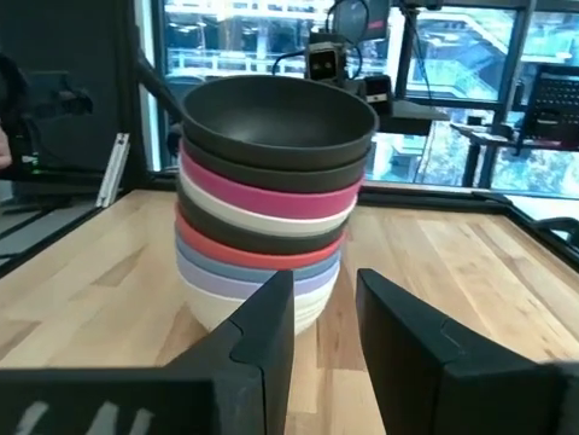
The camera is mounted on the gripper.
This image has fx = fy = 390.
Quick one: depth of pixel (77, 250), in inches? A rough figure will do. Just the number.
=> 21
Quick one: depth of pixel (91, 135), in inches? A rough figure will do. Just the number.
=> 32
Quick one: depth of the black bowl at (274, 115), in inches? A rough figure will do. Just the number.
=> 14
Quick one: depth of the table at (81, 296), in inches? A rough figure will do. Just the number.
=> 17
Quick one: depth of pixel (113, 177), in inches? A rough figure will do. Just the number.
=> 28
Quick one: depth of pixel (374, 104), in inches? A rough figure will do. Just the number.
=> 22
